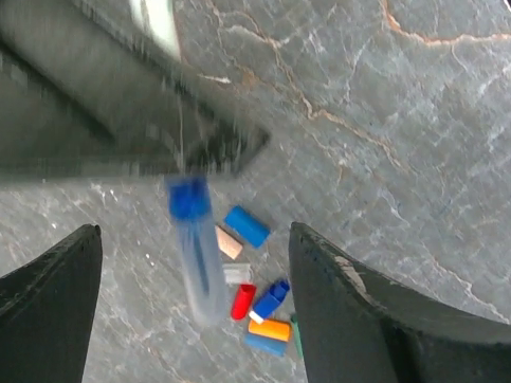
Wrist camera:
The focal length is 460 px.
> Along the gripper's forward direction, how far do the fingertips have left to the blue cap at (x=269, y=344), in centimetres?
4
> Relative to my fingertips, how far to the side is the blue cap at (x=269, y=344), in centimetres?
right by 6
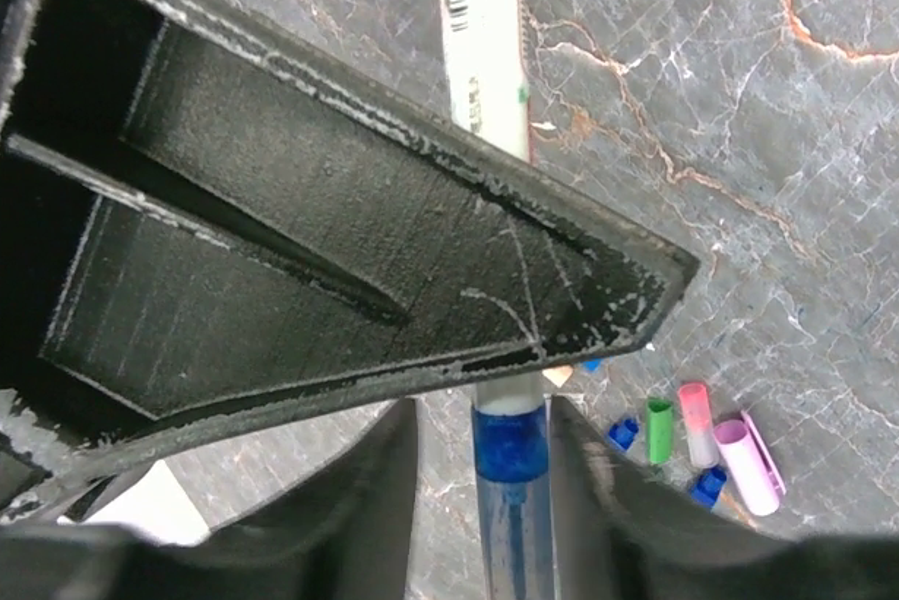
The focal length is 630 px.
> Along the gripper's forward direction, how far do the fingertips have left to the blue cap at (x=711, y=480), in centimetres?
5
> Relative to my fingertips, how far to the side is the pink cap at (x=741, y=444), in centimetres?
right by 11
